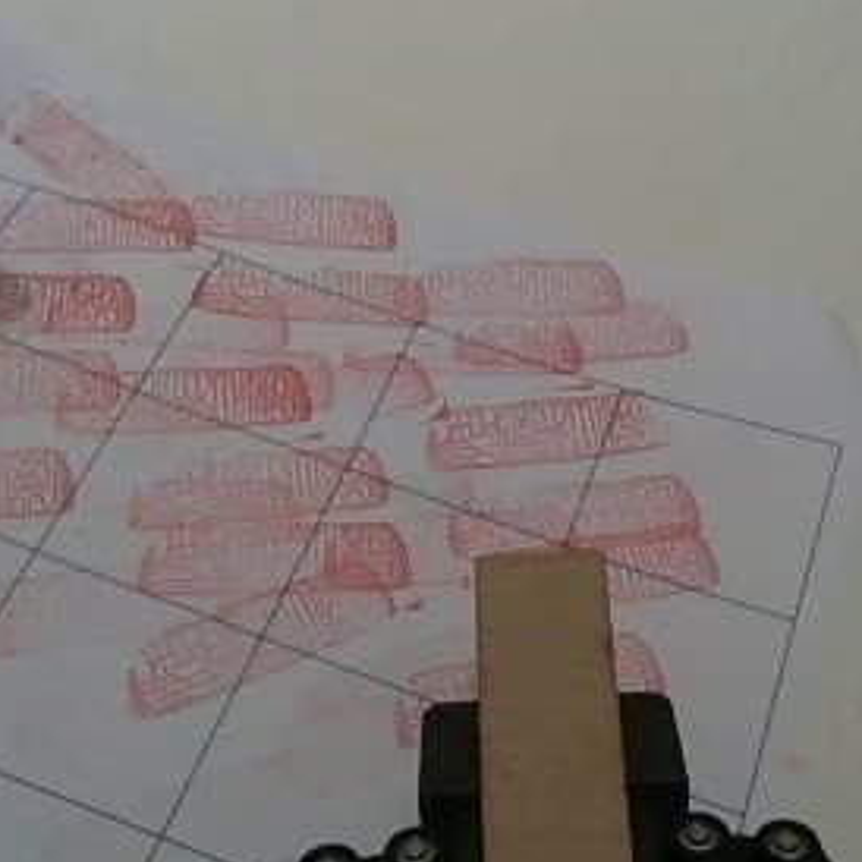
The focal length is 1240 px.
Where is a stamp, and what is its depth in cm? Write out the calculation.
Position in the image: (313, 218)
Edge pixels: (192, 209), (393, 225)
Apparent size = √((393 - 192)² + (225 - 209)²) = 202 px
Real size ≈ 3.9 cm
Distance from the camera = focal length · real size / apparent size = 1240 · 3.9 / 202 = 23.9 cm
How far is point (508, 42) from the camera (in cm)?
27.0
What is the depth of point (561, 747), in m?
0.154
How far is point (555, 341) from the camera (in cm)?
23.4
